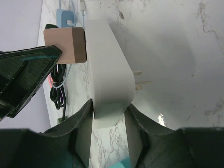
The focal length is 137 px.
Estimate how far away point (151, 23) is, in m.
0.133
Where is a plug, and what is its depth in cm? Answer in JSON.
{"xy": [68, 45], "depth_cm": 15.4}
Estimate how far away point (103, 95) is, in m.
0.092
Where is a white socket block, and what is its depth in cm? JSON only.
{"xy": [108, 66], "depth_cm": 9.8}
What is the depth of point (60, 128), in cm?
7.5
